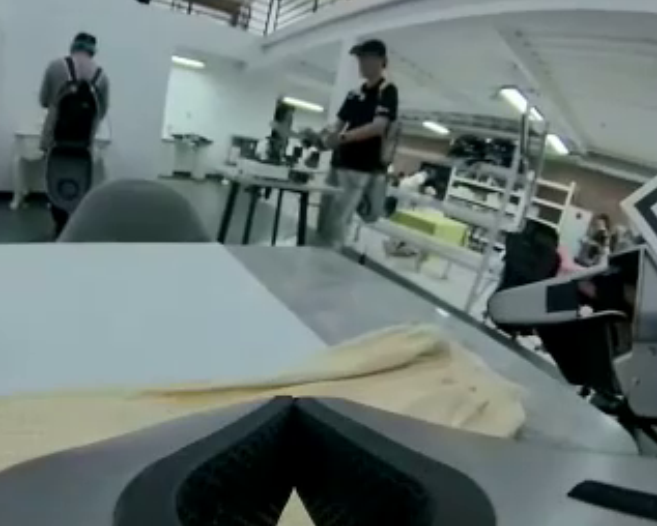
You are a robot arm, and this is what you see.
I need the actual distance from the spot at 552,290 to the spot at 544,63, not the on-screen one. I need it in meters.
That's roughly 4.170m.
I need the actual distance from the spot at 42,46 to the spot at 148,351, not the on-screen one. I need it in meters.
That's roughly 3.810m.
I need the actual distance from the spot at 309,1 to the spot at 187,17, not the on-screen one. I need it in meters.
That's roughly 1.963m.
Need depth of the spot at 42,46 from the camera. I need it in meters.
Somewhere near 1.927m.
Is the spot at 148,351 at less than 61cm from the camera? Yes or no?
Yes
